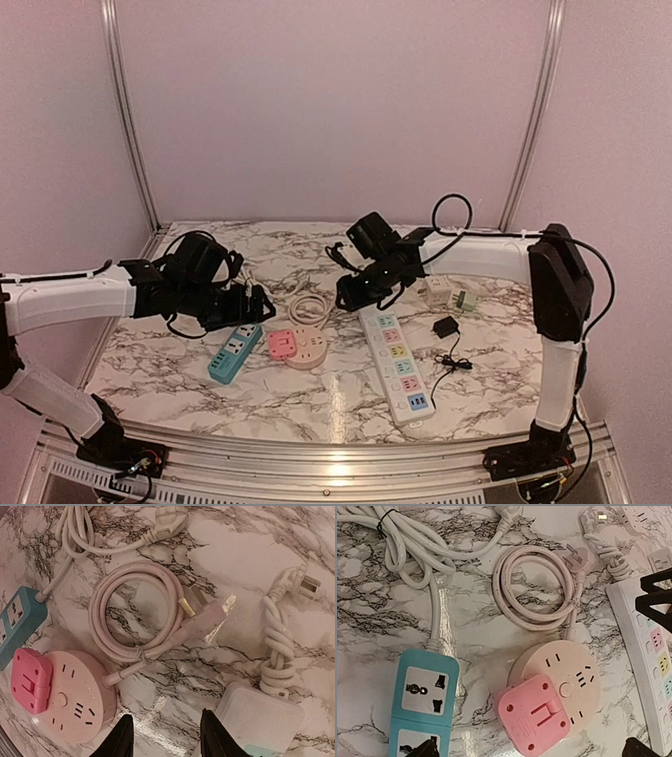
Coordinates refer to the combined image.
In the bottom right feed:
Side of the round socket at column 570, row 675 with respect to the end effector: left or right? Right
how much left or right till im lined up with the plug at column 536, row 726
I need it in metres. 0.005 meters to the right
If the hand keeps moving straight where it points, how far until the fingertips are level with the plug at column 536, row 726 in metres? 0.067 meters
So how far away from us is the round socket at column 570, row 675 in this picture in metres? 0.217 meters
